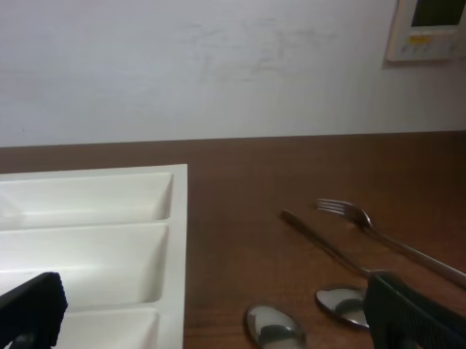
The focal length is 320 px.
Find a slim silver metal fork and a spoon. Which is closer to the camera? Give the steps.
Slim silver metal fork: pixel (344, 208), depth ≈ 40.7 cm
Spoon: pixel (277, 333), depth ≈ 26.3 cm
Comparison: 26.3 < 40.7
Closer to the camera: spoon
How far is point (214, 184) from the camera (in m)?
0.472
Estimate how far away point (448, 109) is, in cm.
59.4
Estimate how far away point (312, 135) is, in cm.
62.0
